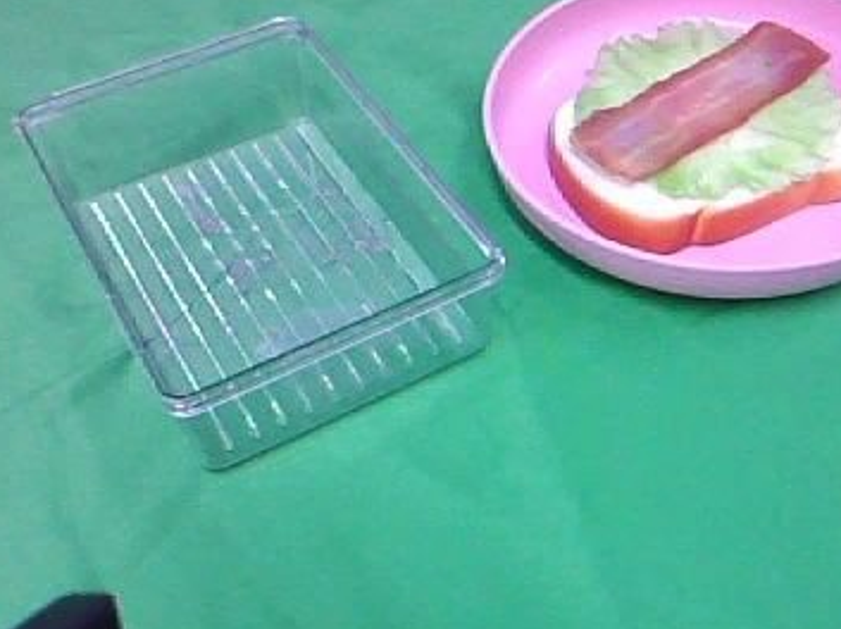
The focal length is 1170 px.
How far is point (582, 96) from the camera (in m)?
0.530
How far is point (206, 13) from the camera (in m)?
0.626
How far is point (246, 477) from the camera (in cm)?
43.2
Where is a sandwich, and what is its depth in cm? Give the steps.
Pixel: (704, 132)
Opposite edges: (552, 177), (835, 90)
Size in the image = √((835 − 552)² + (177 − 90)²) = 296 px
True size ≈ 13.1 cm
Distance from the camera = focal length × true size ÷ size in the image = 1170 × 13.1 ÷ 296 = 51.8 cm
